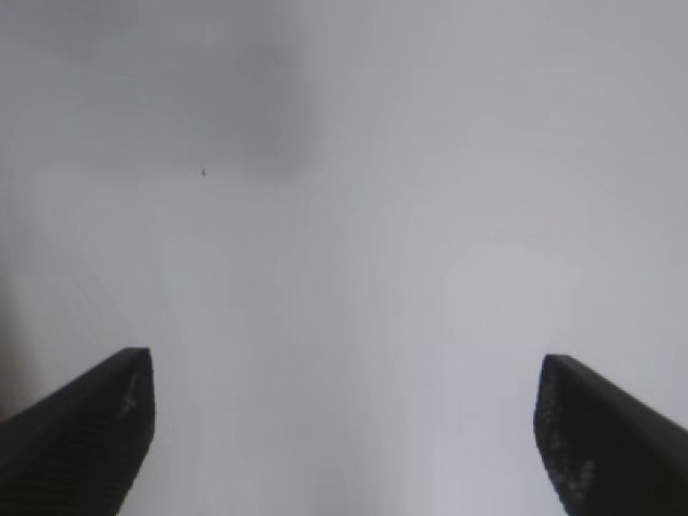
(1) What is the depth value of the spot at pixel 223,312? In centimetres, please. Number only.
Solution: 29.8
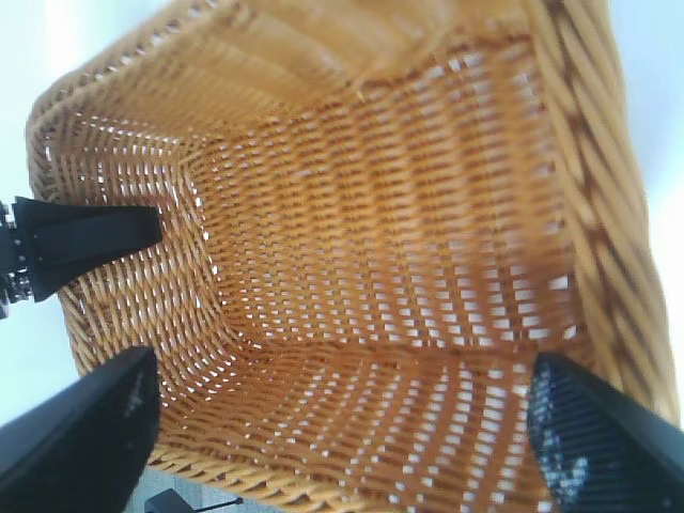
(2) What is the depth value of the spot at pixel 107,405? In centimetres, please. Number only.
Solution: 9.7
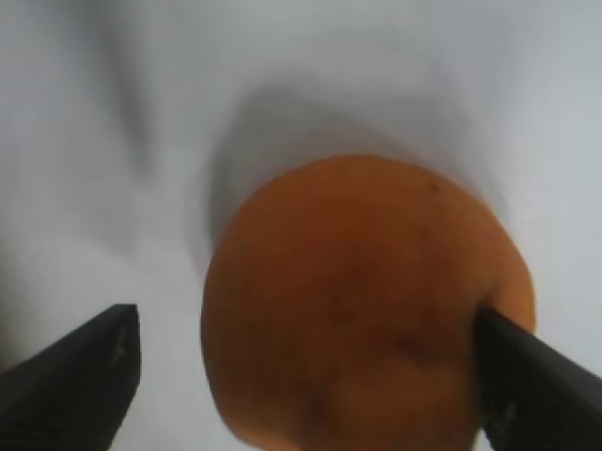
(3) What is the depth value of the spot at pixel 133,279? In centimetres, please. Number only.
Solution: 17.4
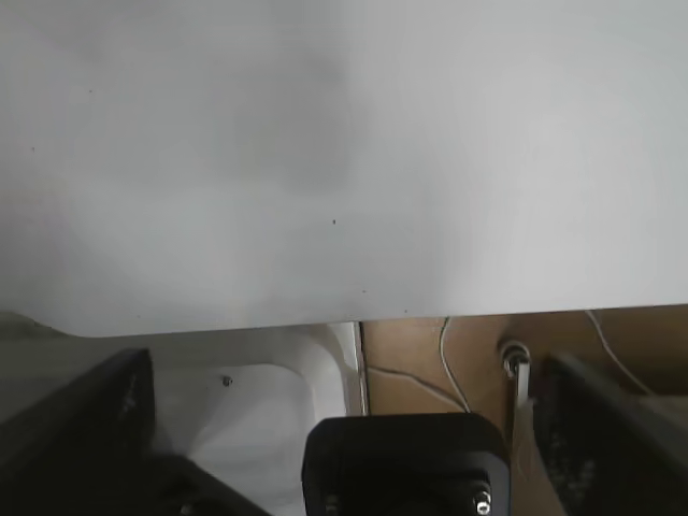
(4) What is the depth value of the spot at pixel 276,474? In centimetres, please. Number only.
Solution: 54.4
